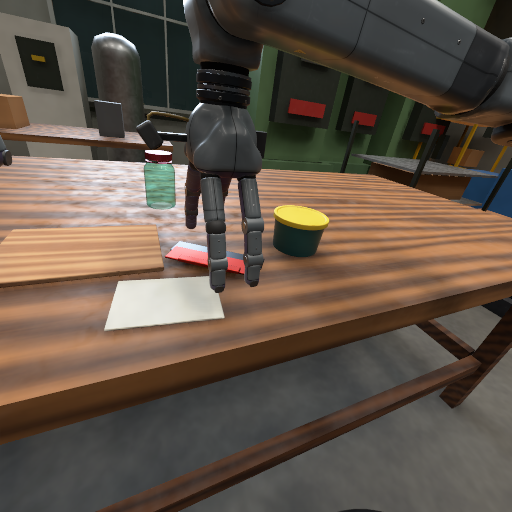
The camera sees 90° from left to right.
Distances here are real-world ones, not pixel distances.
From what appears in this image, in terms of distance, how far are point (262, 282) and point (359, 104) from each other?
141.29 inches

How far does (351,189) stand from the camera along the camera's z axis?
1.047 meters

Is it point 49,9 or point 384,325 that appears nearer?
point 384,325

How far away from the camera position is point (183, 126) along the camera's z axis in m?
4.414

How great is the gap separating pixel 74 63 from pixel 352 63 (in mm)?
3586

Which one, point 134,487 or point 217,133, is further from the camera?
point 134,487

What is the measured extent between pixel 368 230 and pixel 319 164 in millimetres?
2807

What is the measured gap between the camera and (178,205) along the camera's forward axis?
0.628m

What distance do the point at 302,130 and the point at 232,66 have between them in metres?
3.131

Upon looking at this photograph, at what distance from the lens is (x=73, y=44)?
2.615m

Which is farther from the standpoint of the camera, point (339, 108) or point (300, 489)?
point (339, 108)

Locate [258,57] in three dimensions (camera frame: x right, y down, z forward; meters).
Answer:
(0.002, -0.198, 0.252)

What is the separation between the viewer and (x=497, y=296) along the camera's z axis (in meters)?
0.512

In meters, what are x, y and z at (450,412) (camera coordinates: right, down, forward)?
(0.833, 0.670, 1.083)

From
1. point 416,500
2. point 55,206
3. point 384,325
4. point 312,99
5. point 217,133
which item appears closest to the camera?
point 217,133

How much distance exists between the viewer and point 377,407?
764 mm

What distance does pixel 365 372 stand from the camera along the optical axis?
3.958 ft

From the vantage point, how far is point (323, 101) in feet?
9.024

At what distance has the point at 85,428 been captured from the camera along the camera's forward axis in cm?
86.2

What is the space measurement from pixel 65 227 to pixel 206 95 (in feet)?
1.217

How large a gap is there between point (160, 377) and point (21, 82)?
3720 millimetres

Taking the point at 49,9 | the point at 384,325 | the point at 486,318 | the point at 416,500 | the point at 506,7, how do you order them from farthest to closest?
the point at 506,7, the point at 49,9, the point at 486,318, the point at 416,500, the point at 384,325

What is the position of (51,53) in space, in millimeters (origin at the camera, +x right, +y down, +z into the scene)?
(-2028, -2009, 2508)
